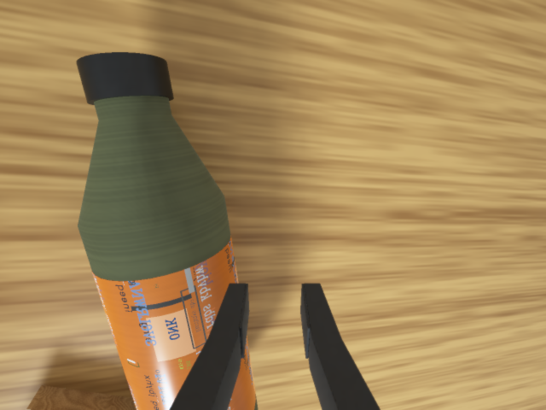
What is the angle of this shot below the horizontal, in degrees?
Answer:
69
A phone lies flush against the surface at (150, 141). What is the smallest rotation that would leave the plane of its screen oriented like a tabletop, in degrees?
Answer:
30
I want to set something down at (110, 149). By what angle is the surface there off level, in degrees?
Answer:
35
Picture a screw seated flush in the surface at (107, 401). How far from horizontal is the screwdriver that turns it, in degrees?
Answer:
0
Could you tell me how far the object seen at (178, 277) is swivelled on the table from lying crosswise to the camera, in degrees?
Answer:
84
